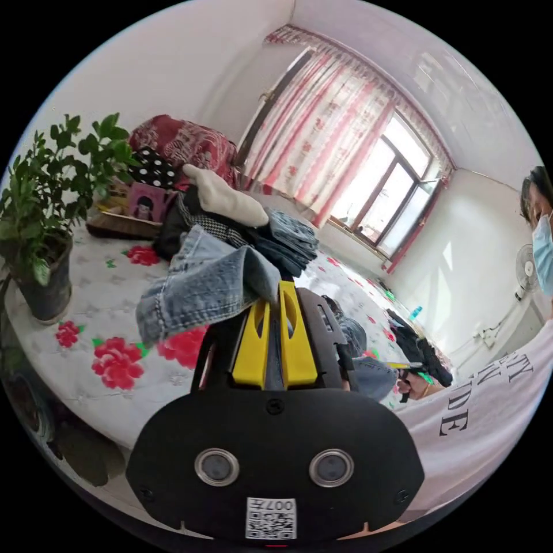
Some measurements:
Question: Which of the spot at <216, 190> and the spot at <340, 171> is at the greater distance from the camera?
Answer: The spot at <340, 171>

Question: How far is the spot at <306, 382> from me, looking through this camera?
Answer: 6.1 centimetres

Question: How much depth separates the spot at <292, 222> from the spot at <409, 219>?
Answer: 128.9 centimetres

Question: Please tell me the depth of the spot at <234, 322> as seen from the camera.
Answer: 8.5 centimetres

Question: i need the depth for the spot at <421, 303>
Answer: 202.9 centimetres

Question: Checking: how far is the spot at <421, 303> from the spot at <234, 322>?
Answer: 310.1 centimetres

